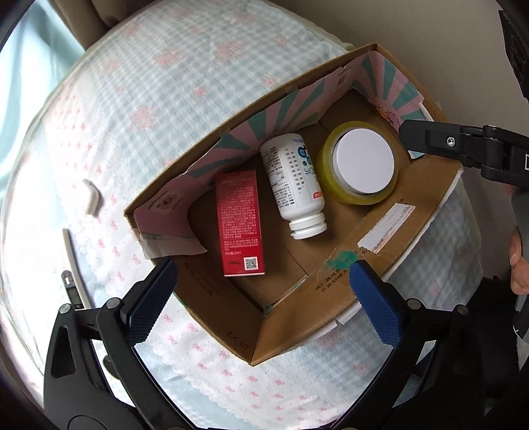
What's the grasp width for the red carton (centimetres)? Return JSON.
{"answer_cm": 4.0}
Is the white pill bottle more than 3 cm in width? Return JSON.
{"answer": true}
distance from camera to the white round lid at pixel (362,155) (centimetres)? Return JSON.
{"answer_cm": 18.7}
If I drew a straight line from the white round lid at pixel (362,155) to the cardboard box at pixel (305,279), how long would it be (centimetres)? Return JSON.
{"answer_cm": 14.6}
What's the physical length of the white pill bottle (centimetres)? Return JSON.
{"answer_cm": 10.7}
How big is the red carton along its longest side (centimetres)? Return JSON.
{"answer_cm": 10.3}
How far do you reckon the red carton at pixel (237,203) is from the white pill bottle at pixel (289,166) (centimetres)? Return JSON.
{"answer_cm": 6.2}
